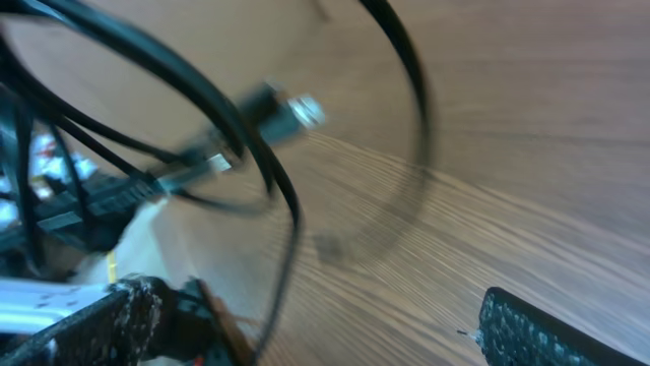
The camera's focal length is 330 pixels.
Which sits closer to the camera, pixel (310, 230) or pixel (178, 319), in this frame?

pixel (178, 319)

Which sits closer to the camera, pixel (280, 251) or pixel (155, 259), in this frame?

pixel (280, 251)

Which sits closer to the camera, pixel (240, 273) or pixel (595, 33), in this frame?

pixel (595, 33)

So how far away from us is pixel (423, 119) in this picture?

approx. 523 millimeters

Could you tell me how far apart pixel (178, 319) and pixel (310, 230) really are?

approx. 222 millimeters

what's the real distance pixel (240, 273) to pixel (423, 119)

approx. 401 millimeters

